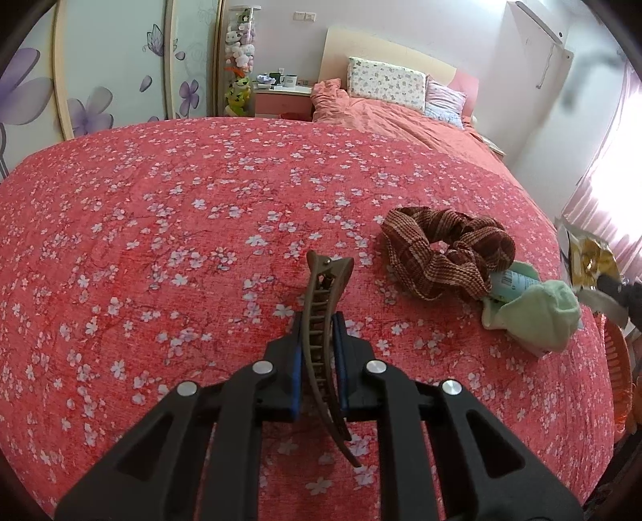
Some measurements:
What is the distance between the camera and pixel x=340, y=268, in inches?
4.6 inches

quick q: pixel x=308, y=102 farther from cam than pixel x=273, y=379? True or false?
True

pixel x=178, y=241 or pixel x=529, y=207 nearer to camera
Pixel x=178, y=241

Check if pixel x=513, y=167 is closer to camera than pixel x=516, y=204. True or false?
False

